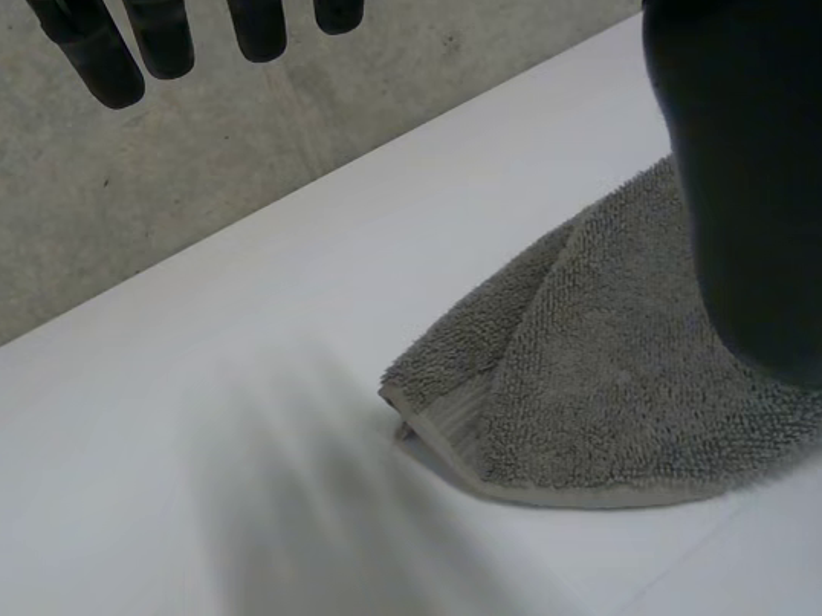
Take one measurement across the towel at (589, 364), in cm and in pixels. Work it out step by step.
Real span ≈ 14.2 cm
Endpoints: (512, 260), (690, 500)
Apparent span = sqrt((690 - 512)^2 + (500 - 260)^2) = 299 px
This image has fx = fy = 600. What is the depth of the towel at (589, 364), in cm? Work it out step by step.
Depth = focal length * real span / apparent span = 600 * 14.2 / 299 = 28.5 cm
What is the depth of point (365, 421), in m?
0.330
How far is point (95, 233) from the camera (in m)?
0.607
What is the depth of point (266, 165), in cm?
66.0
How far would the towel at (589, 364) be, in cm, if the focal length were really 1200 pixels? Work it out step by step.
Depth = focal length * real span / apparent span = 1200 * 14.2 / 299 = 57.0 cm
